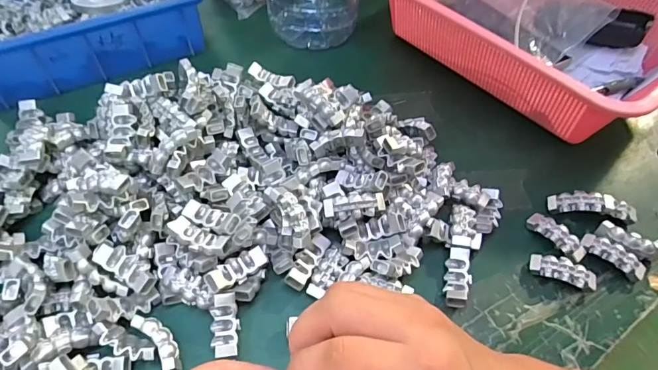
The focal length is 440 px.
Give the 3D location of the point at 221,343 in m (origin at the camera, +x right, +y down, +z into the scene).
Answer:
(-0.075, 0.110, 0.304)

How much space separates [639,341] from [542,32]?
3.031 feet

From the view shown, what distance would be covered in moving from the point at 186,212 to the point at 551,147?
343mm

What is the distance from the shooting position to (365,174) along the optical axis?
0.373m

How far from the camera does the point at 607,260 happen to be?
1.133 ft

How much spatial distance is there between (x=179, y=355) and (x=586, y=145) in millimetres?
404

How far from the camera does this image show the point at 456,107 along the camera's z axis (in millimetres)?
454

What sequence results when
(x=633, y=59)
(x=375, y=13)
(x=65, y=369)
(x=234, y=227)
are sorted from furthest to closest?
(x=375, y=13), (x=633, y=59), (x=234, y=227), (x=65, y=369)

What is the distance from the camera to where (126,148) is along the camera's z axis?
354 millimetres

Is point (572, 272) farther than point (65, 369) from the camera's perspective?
Yes

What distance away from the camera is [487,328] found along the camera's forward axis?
32.0cm

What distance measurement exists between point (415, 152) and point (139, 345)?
0.837ft

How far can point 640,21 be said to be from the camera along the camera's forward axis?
453mm

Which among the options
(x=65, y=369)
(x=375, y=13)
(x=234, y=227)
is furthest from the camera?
(x=375, y=13)

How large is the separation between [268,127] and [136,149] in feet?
0.372

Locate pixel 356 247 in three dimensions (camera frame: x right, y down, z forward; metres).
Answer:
(0.022, 0.049, 0.345)

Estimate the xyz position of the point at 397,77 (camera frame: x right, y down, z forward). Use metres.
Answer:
(0.077, -0.120, 0.489)

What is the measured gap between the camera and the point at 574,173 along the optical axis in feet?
1.357

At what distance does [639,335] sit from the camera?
3.396 ft

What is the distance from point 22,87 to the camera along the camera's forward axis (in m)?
0.425

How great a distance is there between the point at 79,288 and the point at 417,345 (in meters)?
0.246

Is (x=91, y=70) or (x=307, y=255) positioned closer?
(x=307, y=255)

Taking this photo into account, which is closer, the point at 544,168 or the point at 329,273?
the point at 329,273
